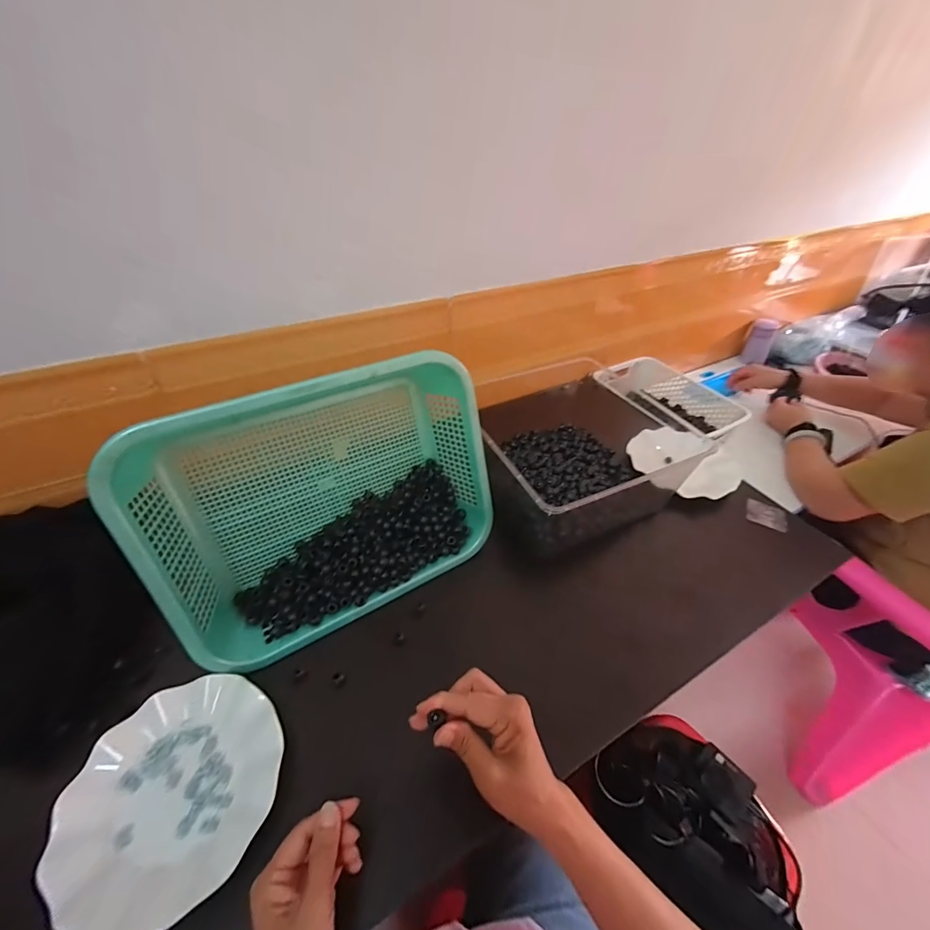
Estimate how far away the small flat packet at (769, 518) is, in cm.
65.8
